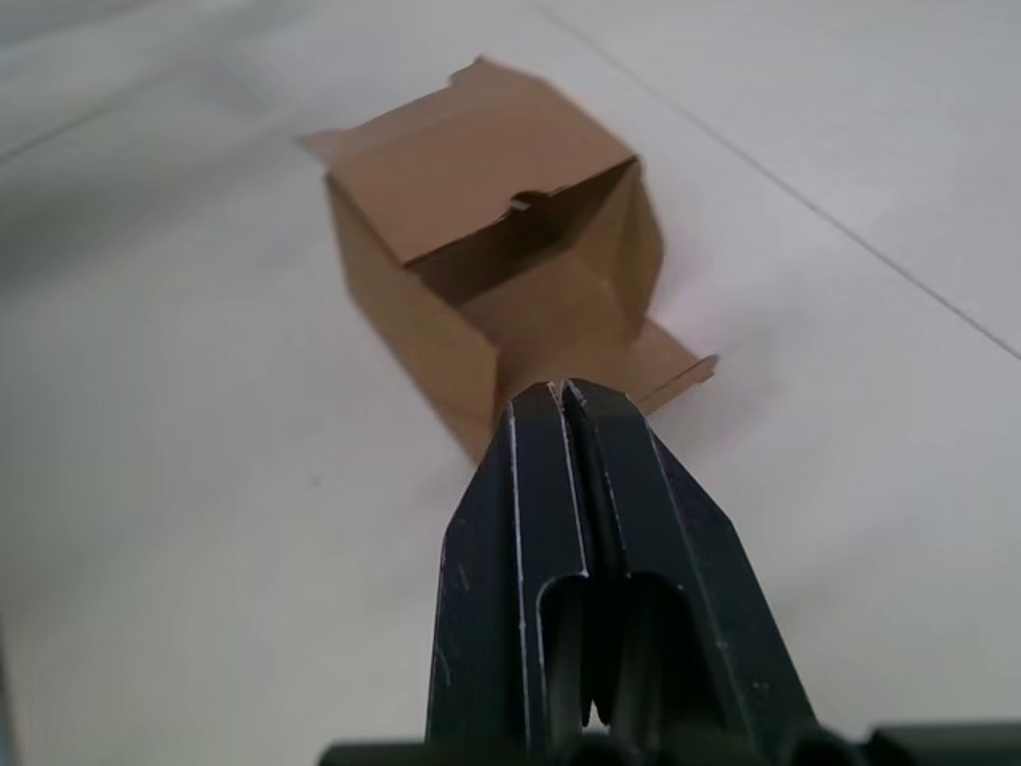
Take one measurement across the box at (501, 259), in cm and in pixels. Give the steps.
Real size ≈ 13.0 cm
Endpoints: (364, 311), (650, 203)
Size in the image = √((650 - 364)² + (311 - 203)²) = 306 px
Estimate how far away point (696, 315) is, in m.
0.30
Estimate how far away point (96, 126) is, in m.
0.37
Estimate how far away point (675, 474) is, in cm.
7.1
